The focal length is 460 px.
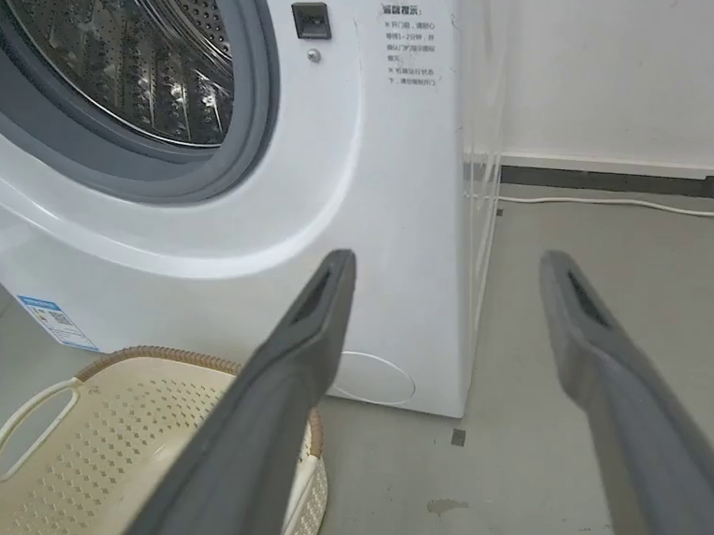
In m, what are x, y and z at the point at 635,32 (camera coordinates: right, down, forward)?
(0.427, -0.365, 0.623)

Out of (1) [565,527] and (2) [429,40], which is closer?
(2) [429,40]

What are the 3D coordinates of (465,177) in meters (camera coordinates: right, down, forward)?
(0.079, -0.067, 0.325)

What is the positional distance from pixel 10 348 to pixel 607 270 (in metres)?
0.965

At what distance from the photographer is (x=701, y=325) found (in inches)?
23.56

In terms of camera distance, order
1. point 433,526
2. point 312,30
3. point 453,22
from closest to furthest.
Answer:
1. point 453,22
2. point 312,30
3. point 433,526

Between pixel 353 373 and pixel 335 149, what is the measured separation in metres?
0.289

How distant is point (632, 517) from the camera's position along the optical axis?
2.36 inches

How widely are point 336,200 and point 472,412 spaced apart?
1.197ft

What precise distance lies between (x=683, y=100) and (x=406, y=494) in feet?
2.392

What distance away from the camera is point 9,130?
46.3 centimetres

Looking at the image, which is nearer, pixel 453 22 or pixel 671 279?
pixel 453 22

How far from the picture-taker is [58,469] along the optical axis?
1.767 ft

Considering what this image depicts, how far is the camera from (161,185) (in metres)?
0.448

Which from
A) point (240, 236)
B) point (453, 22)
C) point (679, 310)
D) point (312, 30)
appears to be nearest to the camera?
point (453, 22)

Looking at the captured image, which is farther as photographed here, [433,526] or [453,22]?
[433,526]

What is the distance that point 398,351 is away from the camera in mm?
484

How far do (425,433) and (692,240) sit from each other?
562mm

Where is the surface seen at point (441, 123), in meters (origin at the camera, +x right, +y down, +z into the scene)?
(0.053, -0.092, 0.283)

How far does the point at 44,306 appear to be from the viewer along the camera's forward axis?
0.672 meters

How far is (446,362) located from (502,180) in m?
0.531

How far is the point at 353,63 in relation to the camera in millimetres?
292

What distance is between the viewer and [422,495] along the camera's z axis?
53.2 cm
